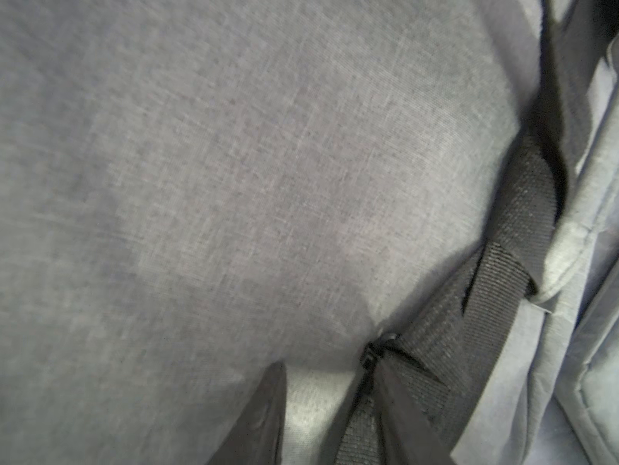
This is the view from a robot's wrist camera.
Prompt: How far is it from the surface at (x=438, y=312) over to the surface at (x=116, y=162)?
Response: 12.3 centimetres.

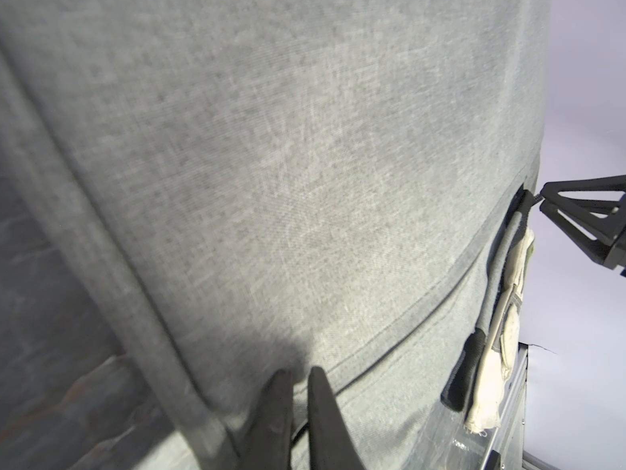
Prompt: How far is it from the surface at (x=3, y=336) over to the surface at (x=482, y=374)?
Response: 40.5 centimetres.

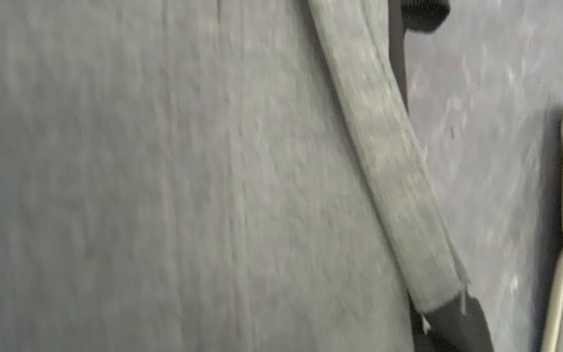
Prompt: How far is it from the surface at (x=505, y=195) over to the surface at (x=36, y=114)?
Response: 22.1 centimetres.

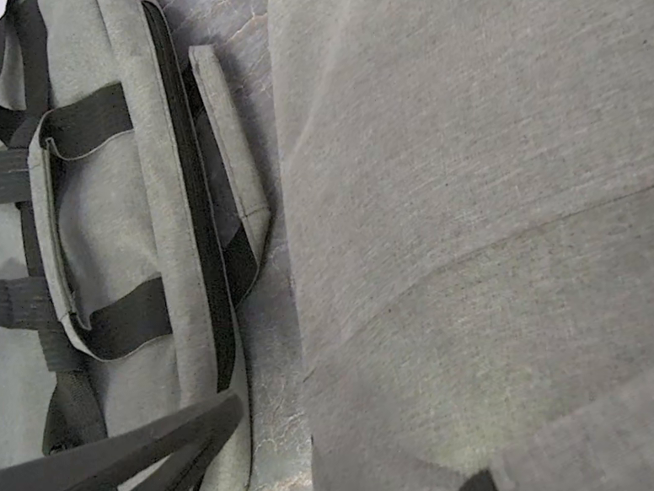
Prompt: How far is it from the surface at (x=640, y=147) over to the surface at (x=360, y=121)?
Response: 11.4 centimetres.

